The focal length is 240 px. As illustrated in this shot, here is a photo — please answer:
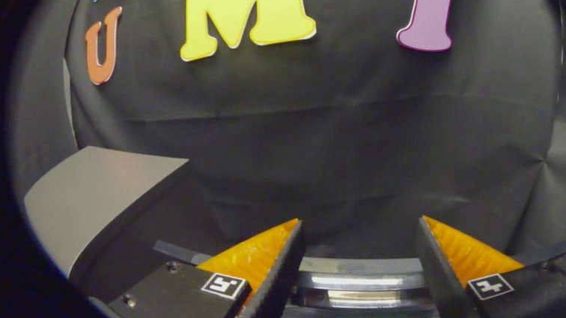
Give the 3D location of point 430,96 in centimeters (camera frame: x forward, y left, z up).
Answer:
(49.1, -35.6, 17.6)

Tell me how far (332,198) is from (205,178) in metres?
0.420

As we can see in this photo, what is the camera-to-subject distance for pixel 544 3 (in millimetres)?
168

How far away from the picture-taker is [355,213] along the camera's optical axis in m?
0.727

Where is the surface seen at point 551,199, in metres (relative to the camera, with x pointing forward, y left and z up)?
(0.312, -0.660, -0.167)

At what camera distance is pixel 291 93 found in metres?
0.553

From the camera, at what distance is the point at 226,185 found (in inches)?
30.27

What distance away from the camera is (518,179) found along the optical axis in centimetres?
42.4

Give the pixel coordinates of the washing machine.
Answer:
(359, 292)

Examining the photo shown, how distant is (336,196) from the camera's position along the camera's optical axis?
0.705 m

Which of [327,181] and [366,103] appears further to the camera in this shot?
[327,181]

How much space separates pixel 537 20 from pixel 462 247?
66.3 centimetres

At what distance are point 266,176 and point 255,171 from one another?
0.037 metres

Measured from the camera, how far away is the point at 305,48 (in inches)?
18.79

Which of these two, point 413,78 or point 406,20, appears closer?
point 406,20

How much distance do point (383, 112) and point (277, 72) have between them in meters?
0.284

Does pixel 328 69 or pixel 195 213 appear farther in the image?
pixel 328 69

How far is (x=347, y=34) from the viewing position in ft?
1.457
